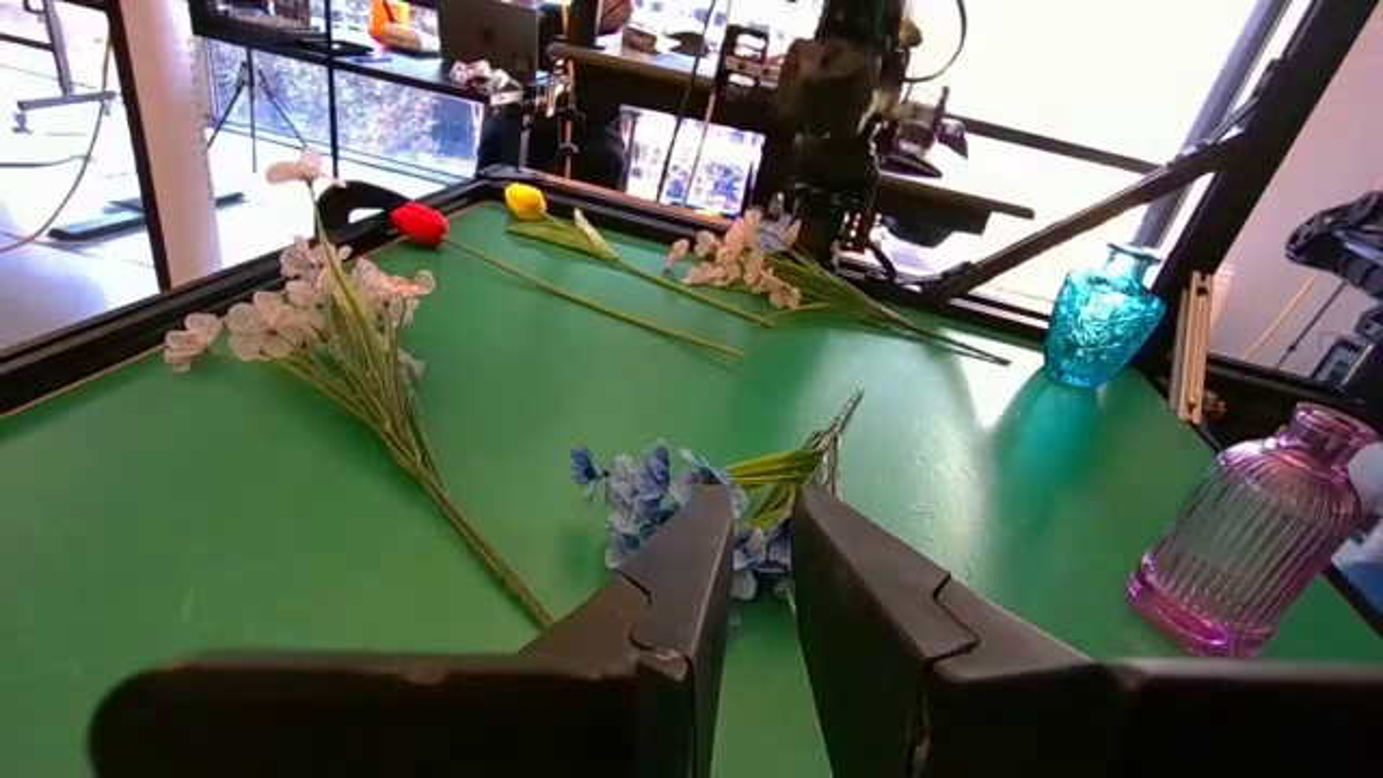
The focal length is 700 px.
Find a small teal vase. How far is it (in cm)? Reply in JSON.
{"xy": [1107, 314], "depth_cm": 63.1}
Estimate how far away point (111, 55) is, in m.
1.94
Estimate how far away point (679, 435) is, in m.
0.46
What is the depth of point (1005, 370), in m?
0.68
